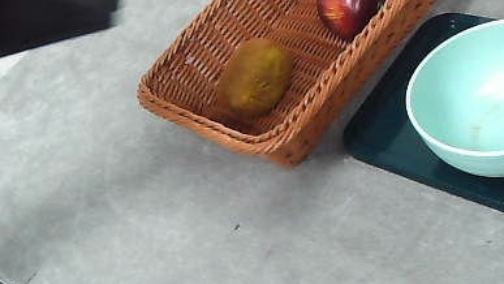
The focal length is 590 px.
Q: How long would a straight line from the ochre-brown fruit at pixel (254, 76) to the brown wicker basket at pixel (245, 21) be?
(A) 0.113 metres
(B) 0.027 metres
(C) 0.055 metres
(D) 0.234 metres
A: (A) 0.113 metres
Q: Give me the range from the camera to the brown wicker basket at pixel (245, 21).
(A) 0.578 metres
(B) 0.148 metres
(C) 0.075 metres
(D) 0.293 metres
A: (A) 0.578 metres
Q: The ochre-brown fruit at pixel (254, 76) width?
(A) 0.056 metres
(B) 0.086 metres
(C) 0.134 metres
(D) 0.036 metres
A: (A) 0.056 metres
